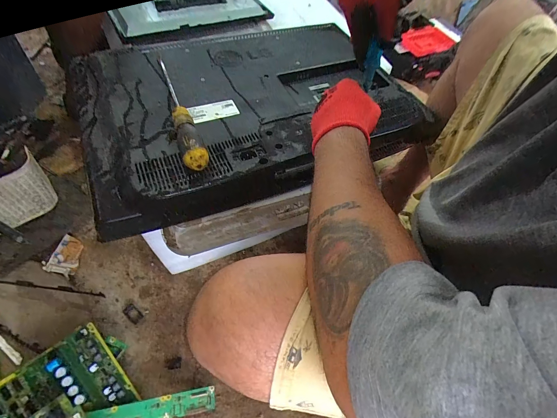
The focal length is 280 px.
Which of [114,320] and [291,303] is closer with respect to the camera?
[291,303]

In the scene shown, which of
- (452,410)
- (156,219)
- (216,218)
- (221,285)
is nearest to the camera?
(452,410)

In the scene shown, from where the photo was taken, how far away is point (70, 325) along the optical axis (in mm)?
609

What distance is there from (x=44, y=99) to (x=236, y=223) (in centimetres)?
98.7

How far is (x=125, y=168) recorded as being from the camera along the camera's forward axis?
392 millimetres

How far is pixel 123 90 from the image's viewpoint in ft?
1.57

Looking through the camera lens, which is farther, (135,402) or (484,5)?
(484,5)

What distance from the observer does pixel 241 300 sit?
0.22 m

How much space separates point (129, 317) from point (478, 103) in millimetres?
829

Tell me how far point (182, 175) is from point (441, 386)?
0.36m

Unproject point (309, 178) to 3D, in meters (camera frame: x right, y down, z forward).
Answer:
(0.053, -0.053, 0.484)

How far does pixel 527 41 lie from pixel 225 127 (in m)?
0.49

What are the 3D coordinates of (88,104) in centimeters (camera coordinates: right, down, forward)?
(-31.9, -17.6, 47.3)

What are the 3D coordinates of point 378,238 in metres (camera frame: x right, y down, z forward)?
(0.072, 0.022, 0.201)

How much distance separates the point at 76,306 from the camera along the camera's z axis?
2.060ft

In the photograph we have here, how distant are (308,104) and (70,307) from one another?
0.67 meters

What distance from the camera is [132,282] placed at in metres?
0.69

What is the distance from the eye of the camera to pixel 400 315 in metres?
0.15

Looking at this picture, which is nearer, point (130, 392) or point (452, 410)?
point (452, 410)

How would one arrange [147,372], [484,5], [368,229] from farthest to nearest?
[484,5], [147,372], [368,229]

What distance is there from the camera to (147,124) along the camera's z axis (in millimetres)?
433

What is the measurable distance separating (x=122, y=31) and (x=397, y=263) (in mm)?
831

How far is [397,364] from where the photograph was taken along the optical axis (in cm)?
14.2
